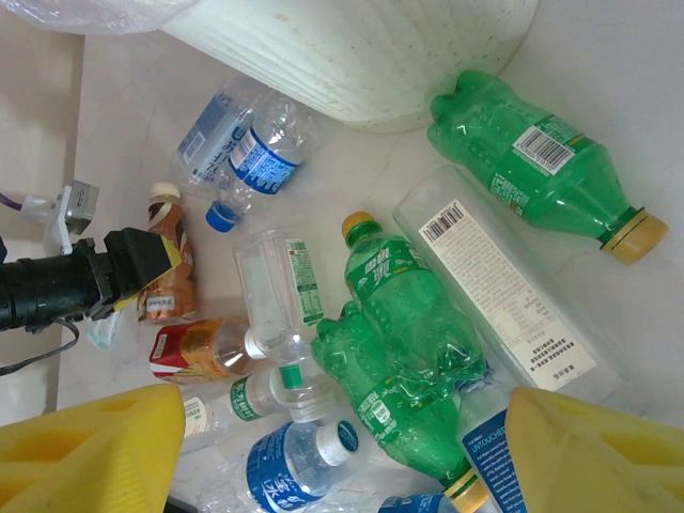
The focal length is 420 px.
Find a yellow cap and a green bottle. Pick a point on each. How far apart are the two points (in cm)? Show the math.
Yellow cap: at (637, 237), depth: about 22.9 cm
Green bottle: at (554, 175), depth: about 24.1 cm
Offset in the image plane: about 5.4 cm
Depth offset = 24.1 - 22.9 = 1.2 cm
Straight-line distance = sqrt(offset in the image plane^2 + depth offset^2) = sqrt(5.4^2 + 1.2^2) = 5.5 cm
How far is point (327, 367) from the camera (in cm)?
32.0
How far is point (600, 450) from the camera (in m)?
0.065
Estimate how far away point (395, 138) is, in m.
0.364
